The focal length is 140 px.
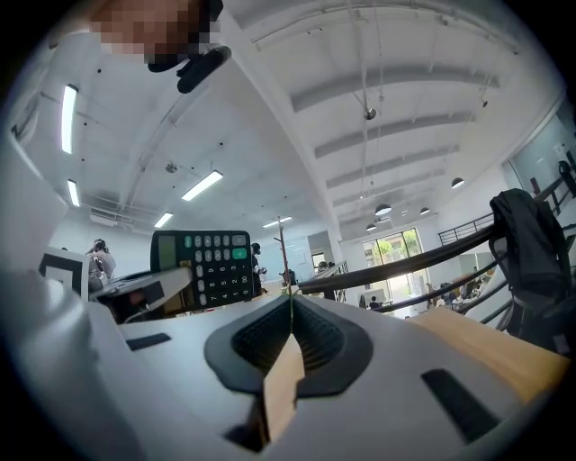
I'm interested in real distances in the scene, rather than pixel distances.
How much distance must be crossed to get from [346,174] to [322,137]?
1628 millimetres

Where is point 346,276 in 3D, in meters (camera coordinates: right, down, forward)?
(0.293, 0.250, 0.653)

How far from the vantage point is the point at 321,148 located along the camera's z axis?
2964mm

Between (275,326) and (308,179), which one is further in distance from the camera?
(308,179)

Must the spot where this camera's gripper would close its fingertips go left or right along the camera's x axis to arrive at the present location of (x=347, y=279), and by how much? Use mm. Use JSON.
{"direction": "right", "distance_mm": 305}

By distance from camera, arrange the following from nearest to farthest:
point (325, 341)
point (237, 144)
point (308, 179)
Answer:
point (325, 341) → point (308, 179) → point (237, 144)

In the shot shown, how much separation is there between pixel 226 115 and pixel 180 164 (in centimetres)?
160.8

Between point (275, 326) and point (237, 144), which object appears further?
point (237, 144)

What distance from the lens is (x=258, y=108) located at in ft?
2.585

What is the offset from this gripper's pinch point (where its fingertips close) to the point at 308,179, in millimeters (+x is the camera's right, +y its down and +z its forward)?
(260, -714, 1653)

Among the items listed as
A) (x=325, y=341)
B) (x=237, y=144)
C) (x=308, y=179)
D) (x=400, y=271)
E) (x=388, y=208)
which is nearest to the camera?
(x=325, y=341)

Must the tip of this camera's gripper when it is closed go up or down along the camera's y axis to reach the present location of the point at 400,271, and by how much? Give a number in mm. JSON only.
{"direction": "down", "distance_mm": 163}

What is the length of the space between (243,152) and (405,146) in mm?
4293

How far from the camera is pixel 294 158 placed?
134.6 cm

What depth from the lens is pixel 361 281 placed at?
615mm

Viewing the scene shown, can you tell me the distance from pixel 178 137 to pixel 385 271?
345.4cm

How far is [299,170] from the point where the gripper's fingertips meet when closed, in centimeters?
163.4

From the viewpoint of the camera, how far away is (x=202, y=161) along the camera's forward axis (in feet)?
8.458

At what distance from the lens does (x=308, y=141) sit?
2.700 metres

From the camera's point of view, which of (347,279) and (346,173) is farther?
(346,173)

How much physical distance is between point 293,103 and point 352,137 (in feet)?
5.182

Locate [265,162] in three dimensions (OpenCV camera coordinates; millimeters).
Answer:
(-562, -1584, 3042)

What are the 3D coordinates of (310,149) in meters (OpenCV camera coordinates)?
(0.480, -1.859, 2.890)

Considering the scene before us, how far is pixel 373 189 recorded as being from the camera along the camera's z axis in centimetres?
449.3

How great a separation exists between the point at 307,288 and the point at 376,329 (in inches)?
28.28

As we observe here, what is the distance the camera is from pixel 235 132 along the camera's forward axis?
2.154 m

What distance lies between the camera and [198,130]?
187.2 cm
